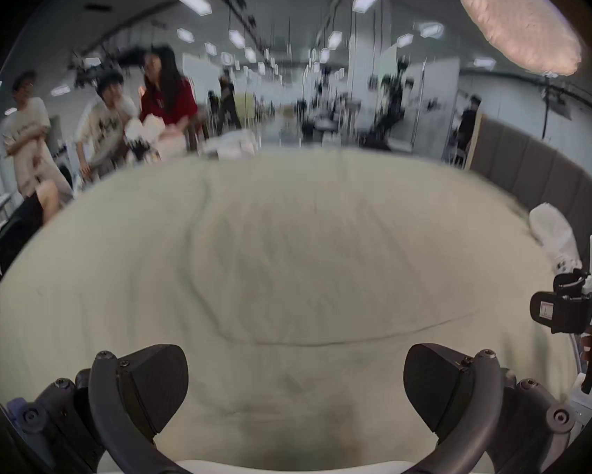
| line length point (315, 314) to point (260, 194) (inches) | 10.2 |
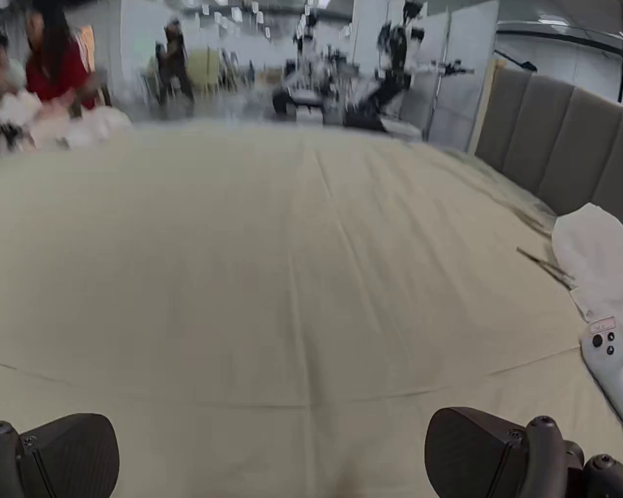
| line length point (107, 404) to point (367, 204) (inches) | 12.2 |
